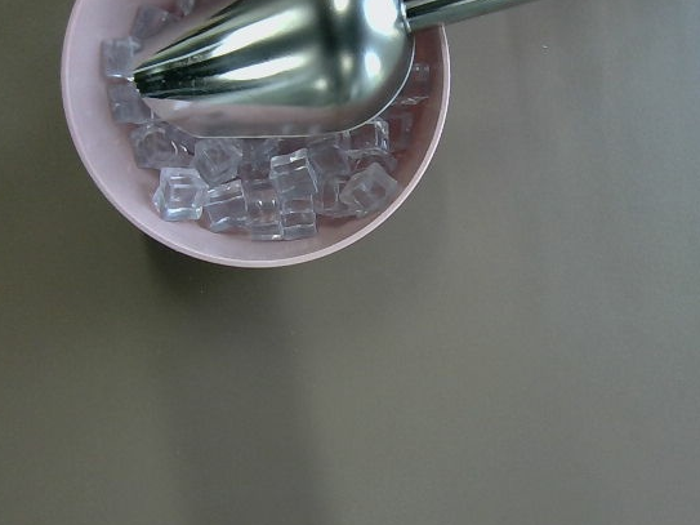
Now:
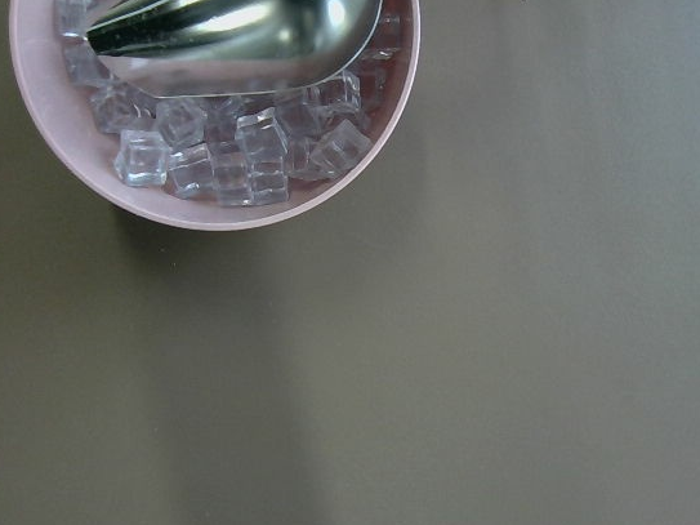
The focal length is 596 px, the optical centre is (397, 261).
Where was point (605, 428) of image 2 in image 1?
[614, 463]
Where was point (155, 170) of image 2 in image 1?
[191, 205]
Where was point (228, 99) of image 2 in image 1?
[264, 141]
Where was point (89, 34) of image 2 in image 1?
[135, 76]
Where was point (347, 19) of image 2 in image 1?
[382, 72]
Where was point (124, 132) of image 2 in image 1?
[164, 169]
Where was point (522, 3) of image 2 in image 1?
[542, 50]
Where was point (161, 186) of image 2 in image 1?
[197, 220]
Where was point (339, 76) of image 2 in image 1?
[371, 122]
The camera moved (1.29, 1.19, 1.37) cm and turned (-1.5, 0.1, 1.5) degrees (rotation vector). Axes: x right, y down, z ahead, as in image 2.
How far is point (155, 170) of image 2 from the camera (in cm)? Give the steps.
In image 1: (191, 205)
Lens distortion: small
Without the rotation = (191, 205) rotated by (1.5, -0.1, -1.5) degrees = (188, 195)
Parallax in x = 188 - 155 = 33 px
Pixels from centre = 188 - 397 = -209 px
Depth = (focal length * move right - pixels from centre * move ahead) / parallax = (596 * 1.29 - (-209) * 1.37) / 33 = (768.84 - (-286.33)) / 33 = 1055.17 / 33 = 32.0 cm
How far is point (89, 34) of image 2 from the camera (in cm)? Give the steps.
In image 1: (135, 76)
Lens distortion: small
Without the rotation = (135, 76) rotated by (1.5, -0.1, -1.5) degrees = (127, 66)
Parallax in x = 127 - 89 = 38 px
Pixels from centre = 127 - 397 = -270 px
Depth = (focal length * move right - pixels from centre * move ahead) / parallax = (596 * 1.29 - (-270) * 1.37) / 38 = (768.84 - (-369.9)) / 38 = 1138.74 / 38 = 30.0 cm
